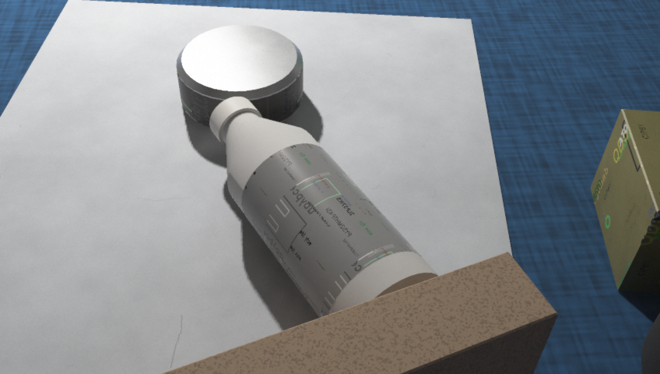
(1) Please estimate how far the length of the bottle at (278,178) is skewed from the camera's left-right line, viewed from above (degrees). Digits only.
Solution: 58
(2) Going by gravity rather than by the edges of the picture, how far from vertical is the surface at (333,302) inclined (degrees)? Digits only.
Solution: 26
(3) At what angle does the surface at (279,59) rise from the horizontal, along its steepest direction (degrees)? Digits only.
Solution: 0
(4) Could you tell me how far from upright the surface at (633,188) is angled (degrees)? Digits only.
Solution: 0
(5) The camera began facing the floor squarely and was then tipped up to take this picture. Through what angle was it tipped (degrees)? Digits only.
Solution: 45
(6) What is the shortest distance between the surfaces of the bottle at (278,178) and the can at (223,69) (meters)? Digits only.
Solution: 0.008
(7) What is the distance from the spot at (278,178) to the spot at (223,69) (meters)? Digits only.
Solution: 0.130
